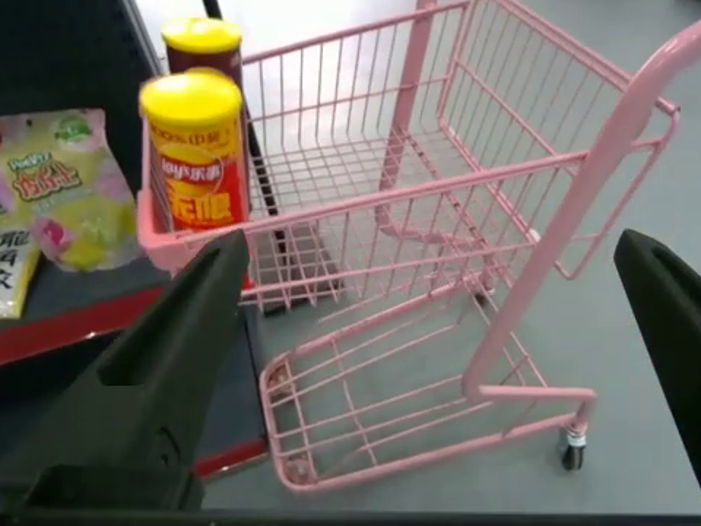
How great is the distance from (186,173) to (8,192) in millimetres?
375

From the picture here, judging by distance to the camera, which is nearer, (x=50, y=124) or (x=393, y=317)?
(x=50, y=124)

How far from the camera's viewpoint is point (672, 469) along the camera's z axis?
891 mm

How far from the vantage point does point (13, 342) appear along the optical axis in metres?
0.635

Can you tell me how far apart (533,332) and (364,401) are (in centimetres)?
44.6

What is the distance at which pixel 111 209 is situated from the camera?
2.070 feet

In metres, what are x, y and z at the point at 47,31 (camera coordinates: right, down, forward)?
(-0.402, -0.310, 0.674)

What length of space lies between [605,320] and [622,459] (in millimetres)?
348

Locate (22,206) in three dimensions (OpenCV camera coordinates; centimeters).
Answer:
(-39.6, -6.8, 61.6)

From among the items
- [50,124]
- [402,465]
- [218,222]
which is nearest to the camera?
[218,222]

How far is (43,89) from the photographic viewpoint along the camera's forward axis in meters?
0.721

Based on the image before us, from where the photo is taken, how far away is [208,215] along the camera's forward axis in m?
0.398

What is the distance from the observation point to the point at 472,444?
85.4 cm

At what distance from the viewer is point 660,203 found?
4.689 ft

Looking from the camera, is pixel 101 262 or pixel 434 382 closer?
pixel 101 262

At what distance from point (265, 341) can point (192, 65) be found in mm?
816

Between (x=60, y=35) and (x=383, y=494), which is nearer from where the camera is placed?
(x=60, y=35)

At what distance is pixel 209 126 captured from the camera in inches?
13.42

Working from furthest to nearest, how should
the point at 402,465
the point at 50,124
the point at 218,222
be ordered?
1. the point at 402,465
2. the point at 50,124
3. the point at 218,222

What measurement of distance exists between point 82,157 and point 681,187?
1.663m

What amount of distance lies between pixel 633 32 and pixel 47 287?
273.7cm

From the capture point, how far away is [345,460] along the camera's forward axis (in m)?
0.917

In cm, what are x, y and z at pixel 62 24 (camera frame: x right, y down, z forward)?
(-38.3, -32.0, 67.3)
